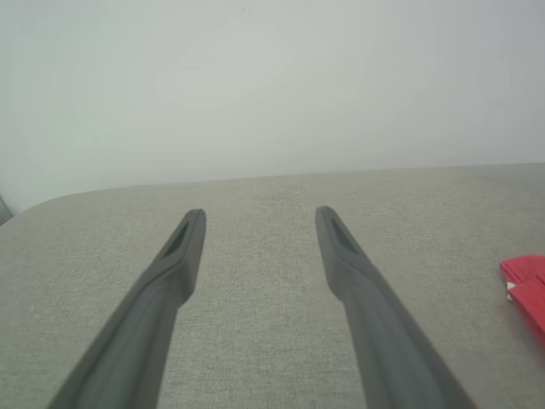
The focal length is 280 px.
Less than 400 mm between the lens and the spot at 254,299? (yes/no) yes
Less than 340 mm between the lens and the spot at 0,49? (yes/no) no
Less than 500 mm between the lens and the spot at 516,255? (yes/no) yes
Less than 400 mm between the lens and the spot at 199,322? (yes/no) yes
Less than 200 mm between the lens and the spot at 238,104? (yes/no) no
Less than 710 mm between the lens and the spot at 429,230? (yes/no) yes
